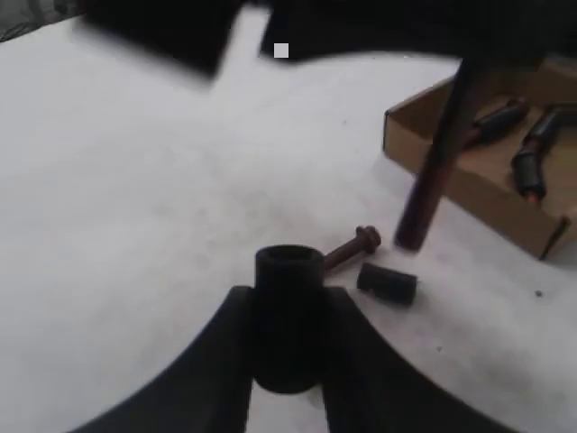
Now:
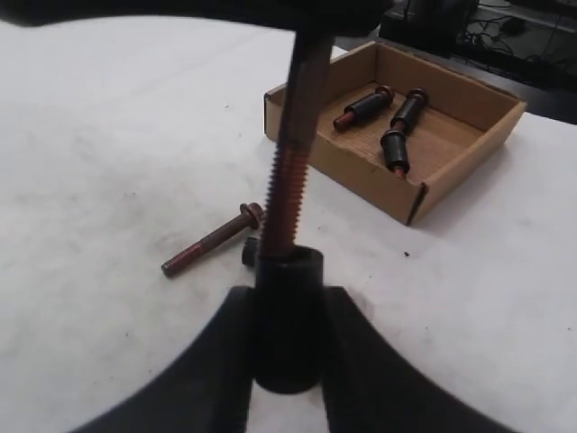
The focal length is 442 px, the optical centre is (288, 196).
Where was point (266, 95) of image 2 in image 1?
[387, 112]
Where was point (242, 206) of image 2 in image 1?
[359, 228]
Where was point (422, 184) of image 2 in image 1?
[563, 216]
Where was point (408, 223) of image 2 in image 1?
[543, 257]
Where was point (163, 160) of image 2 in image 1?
[282, 177]
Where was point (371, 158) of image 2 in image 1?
[500, 181]
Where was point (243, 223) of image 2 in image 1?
[359, 246]
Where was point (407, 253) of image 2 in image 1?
[539, 293]
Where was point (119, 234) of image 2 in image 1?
[242, 250]
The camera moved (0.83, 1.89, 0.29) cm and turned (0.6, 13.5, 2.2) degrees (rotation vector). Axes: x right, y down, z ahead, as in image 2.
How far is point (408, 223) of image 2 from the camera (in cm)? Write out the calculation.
Match in image 1: (543, 257)
Lens distortion: small
Corrected for the turn = (543, 257) rotated by (-0.6, -13.5, -2.2) degrees = (421, 249)
Parallax in y = 249 - 223 = 26 px
Pixels from centre = 249 - 196 = 53 px
Depth = (focal length * move down - pixels from centre * move ahead) / parallax = (442 * 1.89 - 53 * 0.29) / 26 = (835.38 - 15.37) / 26 = 820.01 / 26 = 31.5 cm
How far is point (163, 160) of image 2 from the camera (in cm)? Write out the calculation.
Match in image 1: (282, 177)
Lens distortion: small
Corrected for the turn = (282, 177) rotated by (-0.6, -13.5, -2.2) degrees = (175, 183)
Parallax in y = 183 - 160 = 23 px
Pixels from centre = 183 - 196 = -13 px
Depth = (focal length * move down - pixels from centre * move ahead) / parallax = (442 * 1.89 - (-13) * 0.29) / 23 = (835.38 - (-3.77)) / 23 = 839.15 / 23 = 36.5 cm
